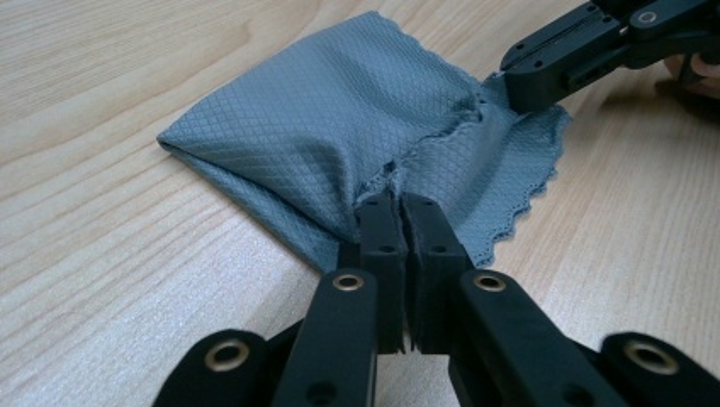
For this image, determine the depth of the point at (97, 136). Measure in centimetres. 12.9
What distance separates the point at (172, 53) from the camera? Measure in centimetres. 16.0
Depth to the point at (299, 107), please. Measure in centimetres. 11.5
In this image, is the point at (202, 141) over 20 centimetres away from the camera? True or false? false
